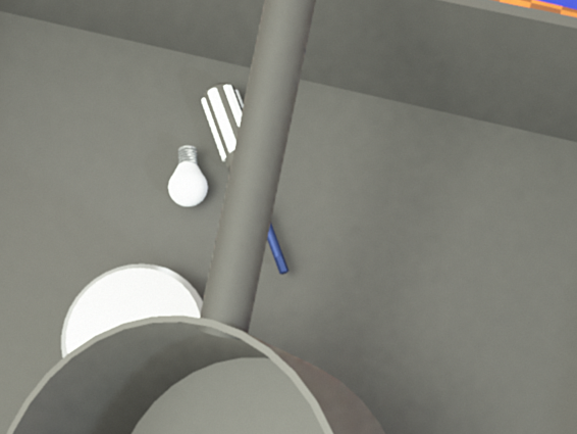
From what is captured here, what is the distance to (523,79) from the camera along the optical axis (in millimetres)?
531

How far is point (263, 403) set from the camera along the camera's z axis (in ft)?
1.51

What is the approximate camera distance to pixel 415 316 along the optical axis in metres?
0.54

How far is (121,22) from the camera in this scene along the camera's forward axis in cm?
60.6

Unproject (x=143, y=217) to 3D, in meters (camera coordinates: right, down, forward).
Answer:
(-0.092, 0.000, 0.575)

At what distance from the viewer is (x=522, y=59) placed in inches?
20.22

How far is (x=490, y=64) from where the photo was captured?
527 mm

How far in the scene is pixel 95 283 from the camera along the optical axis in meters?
0.52

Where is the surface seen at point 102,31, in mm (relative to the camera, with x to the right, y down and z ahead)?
(-129, -129, 624)

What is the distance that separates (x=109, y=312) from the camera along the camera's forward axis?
1.690ft
